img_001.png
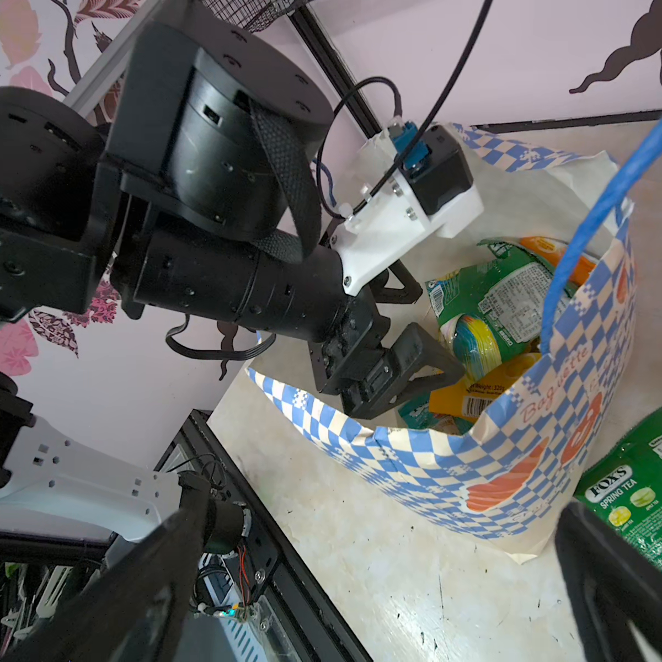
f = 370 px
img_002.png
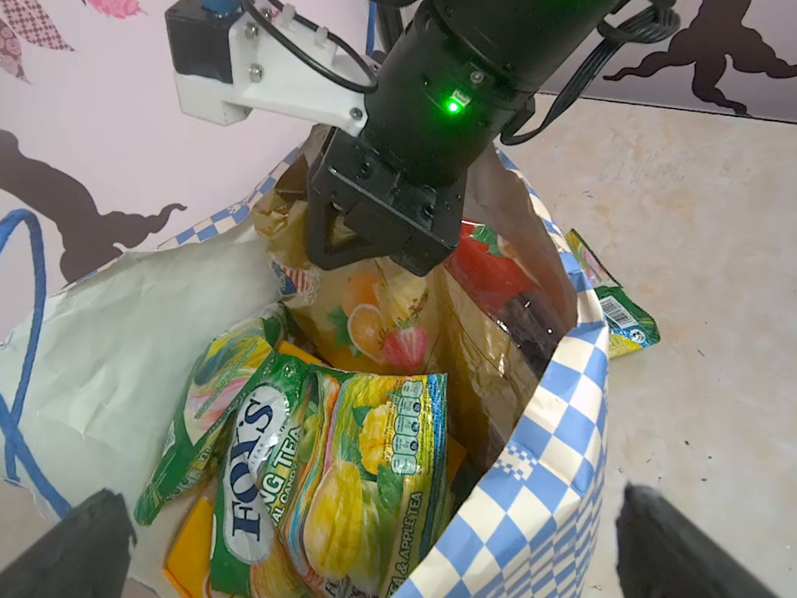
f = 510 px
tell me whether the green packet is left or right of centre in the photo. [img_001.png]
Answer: right
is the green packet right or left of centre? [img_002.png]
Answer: left
